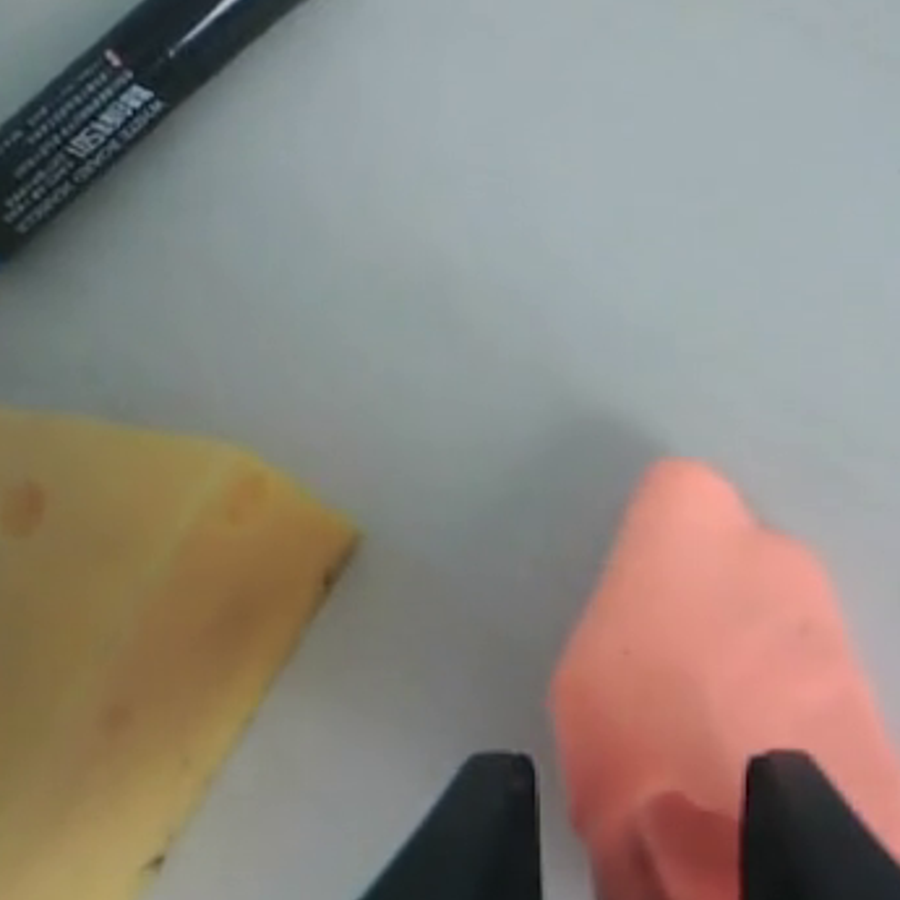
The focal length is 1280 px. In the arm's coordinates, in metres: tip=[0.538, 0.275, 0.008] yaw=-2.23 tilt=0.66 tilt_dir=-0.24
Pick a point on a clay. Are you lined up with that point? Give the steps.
Clay: at (718, 648)
Where the gripper would land if lowered vertically: (680, 845)
Offset right in the image ≈ 0.001 m
Offset up in the image ≈ 0.021 m
Image right, in the arm's axes = (cos(yaw), sin(yaw)) = (cos(-2.23), sin(-2.23)) = (-0.612, -0.790)
Image up, in the arm's axes = (-sin(yaw), cos(yaw)) = (0.790, -0.612)
Move = offset right * image right + offset up * image up = 0.001 * (-0.612, -0.790) + 0.021 * (0.790, -0.612) = (0.016, -0.014) m
Goal = tip + move = (0.538, 0.275) + (0.016, -0.014) = (0.554, 0.261) m
Length of the move = sqrt(0.016^2 + (-0.014)^2) = 0.021 m
Lined up (within 0.02 m)? 0.021 >= 0.02, so no
